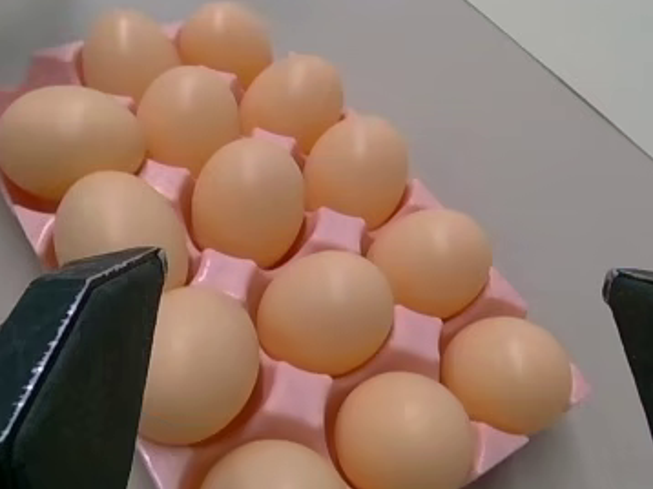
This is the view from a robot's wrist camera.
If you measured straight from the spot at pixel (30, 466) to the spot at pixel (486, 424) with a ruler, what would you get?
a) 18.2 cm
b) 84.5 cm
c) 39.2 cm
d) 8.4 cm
a) 18.2 cm
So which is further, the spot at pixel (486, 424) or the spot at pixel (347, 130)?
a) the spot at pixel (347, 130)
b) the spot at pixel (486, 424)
a) the spot at pixel (347, 130)
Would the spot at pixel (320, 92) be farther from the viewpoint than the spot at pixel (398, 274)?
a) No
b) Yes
b) Yes
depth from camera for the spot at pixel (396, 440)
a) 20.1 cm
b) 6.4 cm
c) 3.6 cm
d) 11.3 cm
a) 20.1 cm
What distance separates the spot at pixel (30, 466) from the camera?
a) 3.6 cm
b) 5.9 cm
b) 5.9 cm
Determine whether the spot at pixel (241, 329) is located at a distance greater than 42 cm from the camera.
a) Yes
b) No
b) No
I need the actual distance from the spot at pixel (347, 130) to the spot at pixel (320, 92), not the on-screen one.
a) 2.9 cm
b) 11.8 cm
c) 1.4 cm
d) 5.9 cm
a) 2.9 cm
